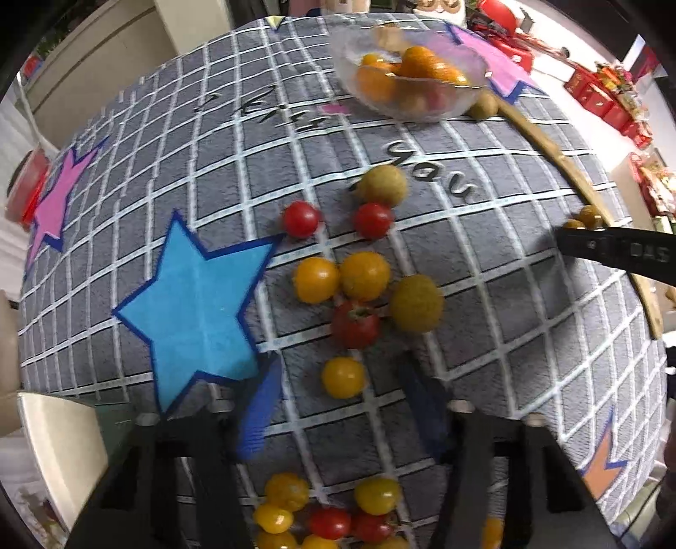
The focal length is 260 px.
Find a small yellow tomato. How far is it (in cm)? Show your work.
Location: (343, 377)
Edges: (321, 379), (365, 376)
Apparent span = sqrt((365 - 321)^2 + (379 - 376)^2) = 44 px
Physical span ≈ 2.0 cm
Depth = focal length * physical span / apparent span = 260 * 2.0 / 44 = 11.8 cm
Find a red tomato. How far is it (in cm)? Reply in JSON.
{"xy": [355, 324], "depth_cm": 10.8}
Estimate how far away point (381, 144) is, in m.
0.156
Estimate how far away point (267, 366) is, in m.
0.105
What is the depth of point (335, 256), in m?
0.137
